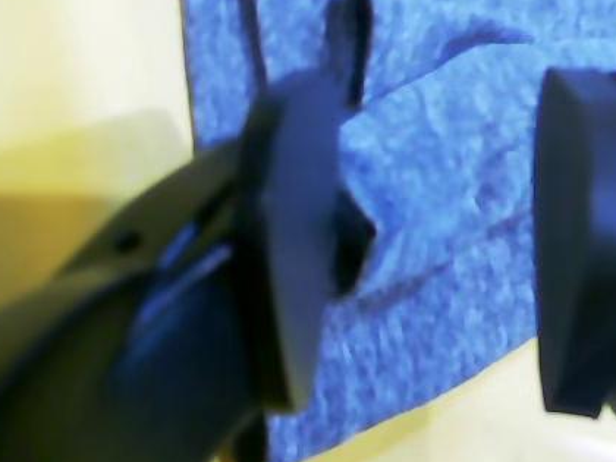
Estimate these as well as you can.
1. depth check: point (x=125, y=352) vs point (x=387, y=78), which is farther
point (x=387, y=78)
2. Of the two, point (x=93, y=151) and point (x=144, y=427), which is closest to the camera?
point (x=144, y=427)
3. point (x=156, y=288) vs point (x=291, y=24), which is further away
point (x=291, y=24)
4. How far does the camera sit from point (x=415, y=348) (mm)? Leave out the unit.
179
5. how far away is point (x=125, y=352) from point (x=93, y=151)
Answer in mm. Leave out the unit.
67
